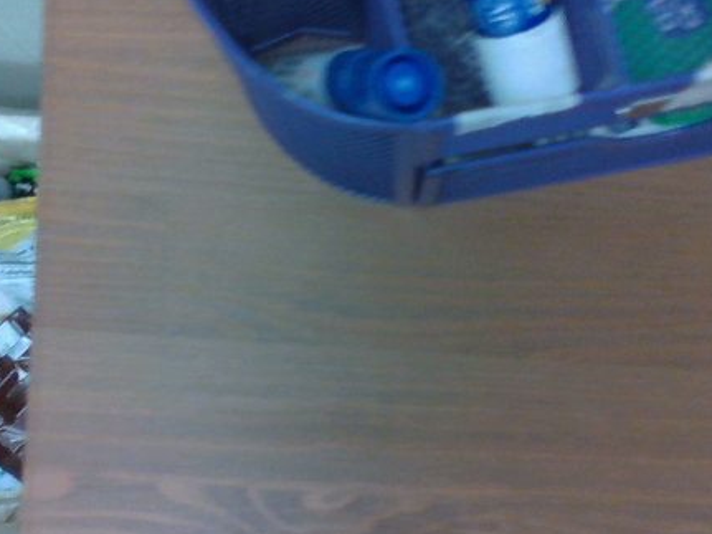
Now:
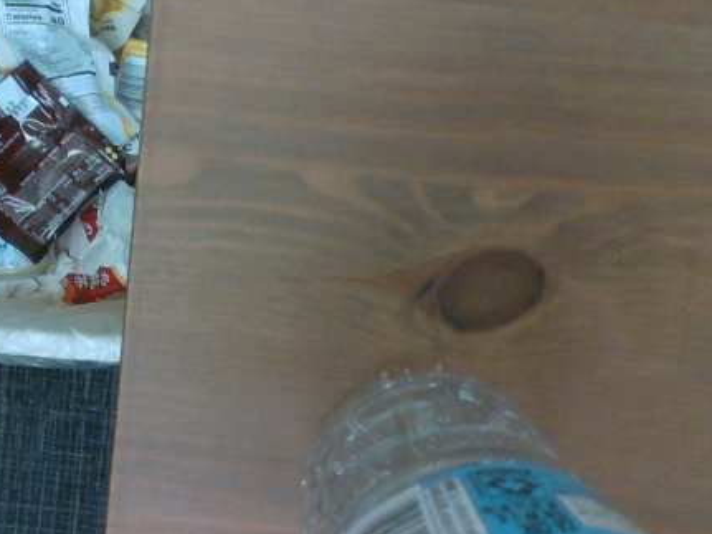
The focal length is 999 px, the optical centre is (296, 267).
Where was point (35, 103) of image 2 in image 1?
[29, 343]
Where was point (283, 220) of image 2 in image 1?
[144, 527]
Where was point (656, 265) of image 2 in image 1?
out of view
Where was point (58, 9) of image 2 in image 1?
hidden
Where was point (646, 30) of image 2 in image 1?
[433, 357]
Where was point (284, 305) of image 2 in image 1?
out of view
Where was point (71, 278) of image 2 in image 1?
hidden
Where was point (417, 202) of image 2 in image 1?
[255, 507]
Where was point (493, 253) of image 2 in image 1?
out of view
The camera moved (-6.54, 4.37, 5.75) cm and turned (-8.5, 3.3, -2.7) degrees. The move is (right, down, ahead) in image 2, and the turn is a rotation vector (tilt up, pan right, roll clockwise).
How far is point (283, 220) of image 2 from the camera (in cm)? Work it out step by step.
In image 1: (144, 527)
Lens distortion: small
Without the rotation = (144, 527) rotated by (8.5, -3.3, 2.7) degrees = (81, 367)
Disparity in x = 81 - 283 = -202 px
Pixels from centre = 81 - 296 = -215 px
Depth = (focal length · move right - pixels from centre · move ahead) / disparity = (999 · (-6.54) - (-215) · 5.75) / (-202) = (-6533.46 - (-1236.25)) / (-202) = -5297.21 / (-202) = 26.2 cm
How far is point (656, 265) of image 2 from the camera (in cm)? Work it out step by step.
In image 1: out of view, so can't triangulate
Estimated depth ≈ 26.4 cm
